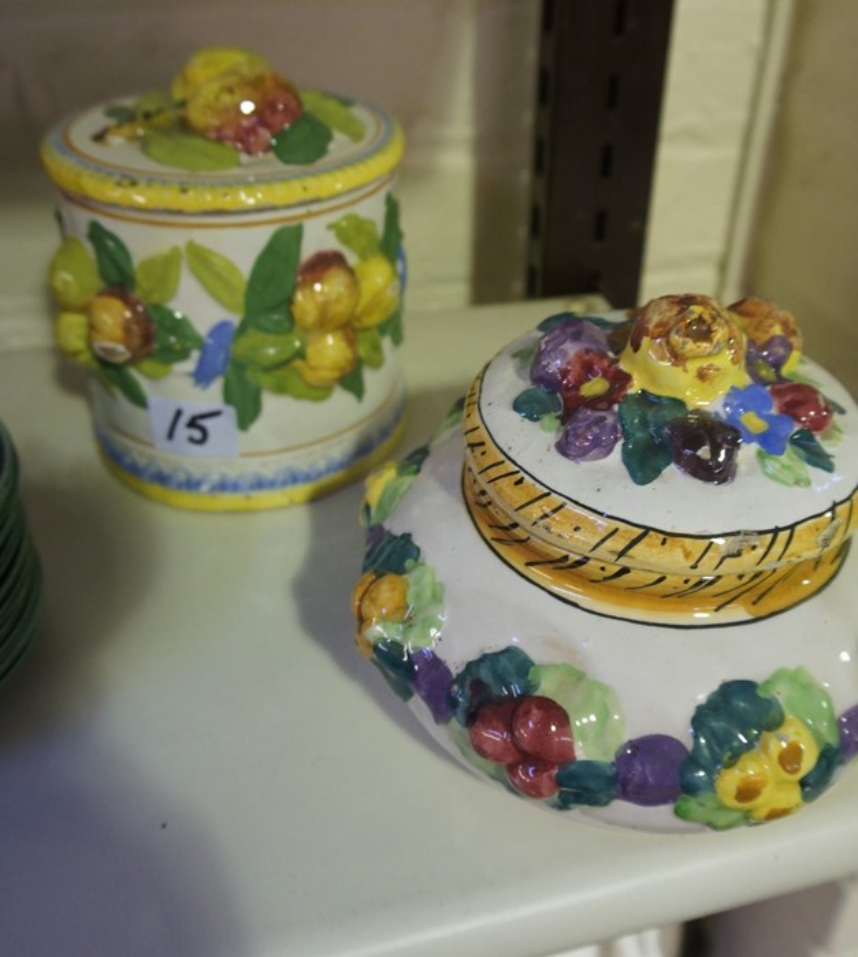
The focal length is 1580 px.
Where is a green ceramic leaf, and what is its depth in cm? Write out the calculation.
Pixel: (727, 730)
Edge pixels: (683, 789), (758, 691)
Size in the image = sqrt((758 - 683)**2 + (789 - 691)**2) = 123 px
True size ~ 3.2 cm
Depth = focal length * true size / size in the image = 1580 * 3.2 / 123 = 41.1 cm
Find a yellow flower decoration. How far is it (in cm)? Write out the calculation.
Pixel: (686, 350)
Edge pixels: (628, 339), (743, 361)
Size in the image = sqrt((743 - 628)**2 + (361 - 339)**2) = 117 px
True size ~ 3.1 cm
Depth = focal length * true size / size in the image = 1580 * 3.1 / 117 = 41.9 cm
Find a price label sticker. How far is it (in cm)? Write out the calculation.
Pixel: (193, 428)
Edge pixels: (149, 417), (237, 439)
Size in the image = sqrt((237 - 149)**2 + (439 - 417)**2) = 91 px
True size ~ 3.1 cm
Depth = focal length * true size / size in the image = 1580 * 3.1 / 91 = 53.8 cm
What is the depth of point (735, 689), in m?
0.41
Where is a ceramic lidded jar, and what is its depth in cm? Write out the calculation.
Pixel: (231, 282)
Edge pixels: (203, 52), (260, 507)
Size in the image = sqrt((260 - 203)**2 + (507 - 52)**2) = 459 px
True size ~ 15.3 cm
Depth = focal length * true size / size in the image = 1580 * 15.3 / 459 = 52.7 cm
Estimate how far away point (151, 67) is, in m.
0.65
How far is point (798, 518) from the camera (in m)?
0.40
